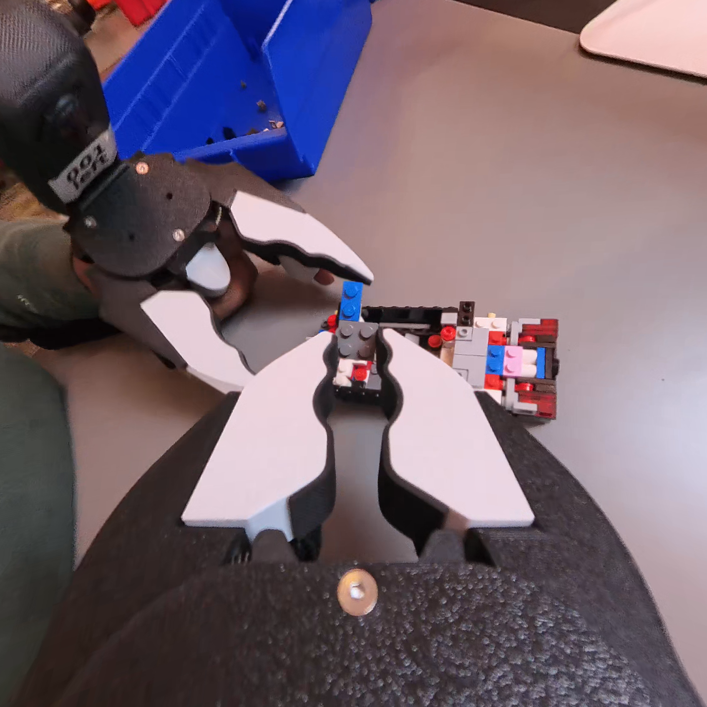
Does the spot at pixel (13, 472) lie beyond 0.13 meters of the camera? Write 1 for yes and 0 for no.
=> 1
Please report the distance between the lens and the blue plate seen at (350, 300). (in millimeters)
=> 140 millimeters
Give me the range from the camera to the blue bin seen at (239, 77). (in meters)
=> 0.472 meters
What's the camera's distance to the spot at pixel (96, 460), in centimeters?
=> 25.9 centimeters
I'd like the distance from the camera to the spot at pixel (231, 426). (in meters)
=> 0.083 meters
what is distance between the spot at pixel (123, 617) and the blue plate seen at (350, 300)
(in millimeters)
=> 114 millimeters
